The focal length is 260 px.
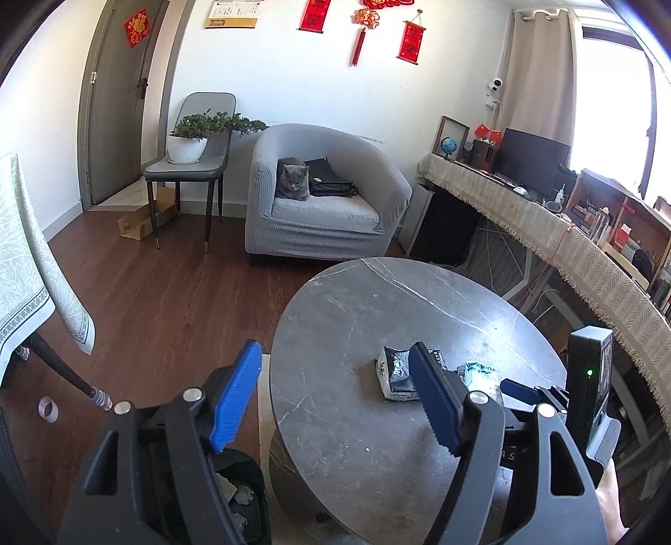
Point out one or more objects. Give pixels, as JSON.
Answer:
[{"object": "black trash bin", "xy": [248, 499]}]

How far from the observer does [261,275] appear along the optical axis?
3.923 feet

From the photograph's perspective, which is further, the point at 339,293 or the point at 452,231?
the point at 452,231

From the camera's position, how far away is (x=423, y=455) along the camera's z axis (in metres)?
0.18

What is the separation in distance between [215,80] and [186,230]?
3.148 feet

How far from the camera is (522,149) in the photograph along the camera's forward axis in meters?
1.18

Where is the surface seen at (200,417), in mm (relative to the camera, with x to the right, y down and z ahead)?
(-45, 47, 69)

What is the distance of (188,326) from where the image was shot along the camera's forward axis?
0.84 metres

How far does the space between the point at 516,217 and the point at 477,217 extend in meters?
0.73

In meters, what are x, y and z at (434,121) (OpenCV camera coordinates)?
(0.690, -1.067, 1.429)

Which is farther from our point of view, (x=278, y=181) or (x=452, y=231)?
(x=452, y=231)

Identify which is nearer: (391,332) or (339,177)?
(391,332)

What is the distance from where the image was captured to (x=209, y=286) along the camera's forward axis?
41.12 inches

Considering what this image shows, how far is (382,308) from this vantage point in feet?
1.13

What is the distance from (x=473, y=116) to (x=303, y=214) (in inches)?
59.66

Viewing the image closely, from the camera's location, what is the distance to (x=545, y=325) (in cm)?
94.4

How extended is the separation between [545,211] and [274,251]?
3.901 feet

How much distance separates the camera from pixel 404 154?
1563 millimetres
